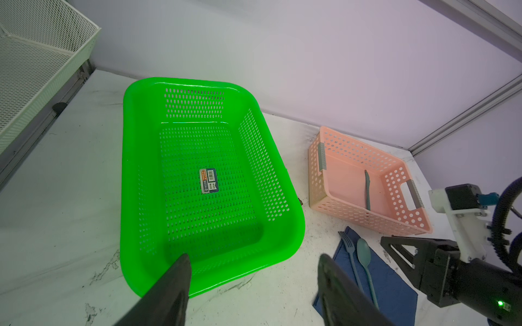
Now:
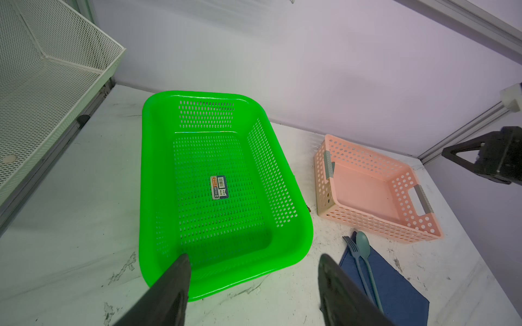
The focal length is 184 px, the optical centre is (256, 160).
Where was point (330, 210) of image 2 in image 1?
[322, 202]
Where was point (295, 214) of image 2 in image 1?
[287, 208]
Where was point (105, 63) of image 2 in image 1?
[76, 44]
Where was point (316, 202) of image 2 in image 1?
[309, 194]
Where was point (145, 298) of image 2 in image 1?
on the gripper
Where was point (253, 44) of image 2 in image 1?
[244, 29]
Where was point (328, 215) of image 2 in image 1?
[320, 207]
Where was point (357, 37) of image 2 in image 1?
[354, 23]
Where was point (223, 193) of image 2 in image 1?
[213, 187]
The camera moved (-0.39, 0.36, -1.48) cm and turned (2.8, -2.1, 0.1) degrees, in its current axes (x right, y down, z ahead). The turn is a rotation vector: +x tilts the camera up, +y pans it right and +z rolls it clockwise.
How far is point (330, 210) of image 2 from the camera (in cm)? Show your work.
Same point in image 1: (322, 202)
Lens distortion: small
Without the rotation = (322, 202) rotated by (-2.8, 2.1, -0.1) degrees = (331, 212)
Parallax in y = 212 - 210 = 2 px, too small to triangulate
Depth by eye ≈ 41.5 cm
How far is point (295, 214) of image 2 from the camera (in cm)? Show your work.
Same point in image 1: (287, 208)
Lens distortion: small
Without the rotation = (287, 208) rotated by (-2.8, 2.1, -0.1) degrees = (295, 218)
Parallax in y = 218 - 214 = 4 px, too small to triangulate
Depth by eye ≈ 33.9 cm
